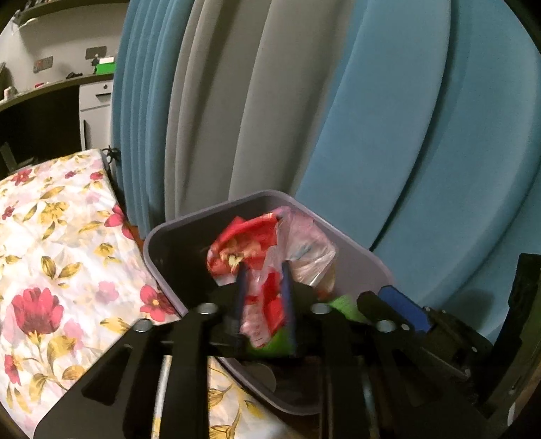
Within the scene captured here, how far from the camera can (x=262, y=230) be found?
12.1cm

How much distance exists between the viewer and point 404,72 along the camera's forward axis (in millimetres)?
160

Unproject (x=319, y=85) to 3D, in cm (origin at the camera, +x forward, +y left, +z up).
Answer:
(24.2, -6.7, 18.0)

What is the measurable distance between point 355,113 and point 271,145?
0.418 feet

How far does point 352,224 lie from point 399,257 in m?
0.080

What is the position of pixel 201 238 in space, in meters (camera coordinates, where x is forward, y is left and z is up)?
(0.259, 0.086, -0.024)

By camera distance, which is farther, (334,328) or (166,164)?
(166,164)

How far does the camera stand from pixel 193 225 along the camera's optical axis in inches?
9.32

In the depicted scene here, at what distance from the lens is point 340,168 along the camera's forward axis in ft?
0.865

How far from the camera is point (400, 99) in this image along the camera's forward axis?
178mm

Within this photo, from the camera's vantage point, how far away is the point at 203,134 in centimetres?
34.0

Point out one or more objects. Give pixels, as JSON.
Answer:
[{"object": "grey bin", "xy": [342, 245]}, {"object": "red-and-clear wrapper", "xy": [268, 249]}, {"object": "floral bed", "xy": [49, 245]}]

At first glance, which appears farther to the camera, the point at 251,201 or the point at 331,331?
the point at 251,201

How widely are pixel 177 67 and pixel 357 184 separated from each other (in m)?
0.376

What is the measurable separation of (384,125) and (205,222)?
0.793 feet

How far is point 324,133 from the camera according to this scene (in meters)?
0.260

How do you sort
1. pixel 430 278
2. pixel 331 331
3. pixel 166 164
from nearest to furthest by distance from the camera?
pixel 331 331 → pixel 430 278 → pixel 166 164

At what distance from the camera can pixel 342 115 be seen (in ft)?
0.760
